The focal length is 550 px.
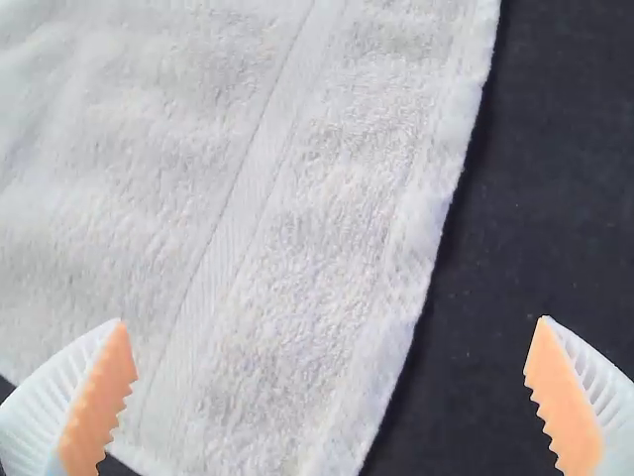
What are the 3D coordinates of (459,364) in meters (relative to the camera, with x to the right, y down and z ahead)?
(0.048, 0.041, 0.187)

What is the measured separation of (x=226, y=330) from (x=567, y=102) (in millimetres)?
168

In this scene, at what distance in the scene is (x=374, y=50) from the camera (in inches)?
8.92

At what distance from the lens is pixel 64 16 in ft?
0.952

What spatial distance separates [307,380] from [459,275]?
0.221 ft

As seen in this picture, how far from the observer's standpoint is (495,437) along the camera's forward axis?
0.579ft

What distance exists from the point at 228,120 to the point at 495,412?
0.164 meters

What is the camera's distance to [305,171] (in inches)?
8.55

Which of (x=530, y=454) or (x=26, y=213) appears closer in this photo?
(x=530, y=454)

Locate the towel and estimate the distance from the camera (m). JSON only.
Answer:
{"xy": [266, 238], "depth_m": 0.213}

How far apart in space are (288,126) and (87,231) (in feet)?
0.350

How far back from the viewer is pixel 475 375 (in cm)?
18.4

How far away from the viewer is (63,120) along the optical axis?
26.1cm

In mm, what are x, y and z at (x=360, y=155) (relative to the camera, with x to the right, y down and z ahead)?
(14, -37, 214)

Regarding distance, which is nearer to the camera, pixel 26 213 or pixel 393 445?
pixel 393 445

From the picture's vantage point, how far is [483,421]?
0.588 feet

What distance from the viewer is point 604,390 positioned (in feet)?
0.314

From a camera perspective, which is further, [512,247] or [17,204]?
[17,204]
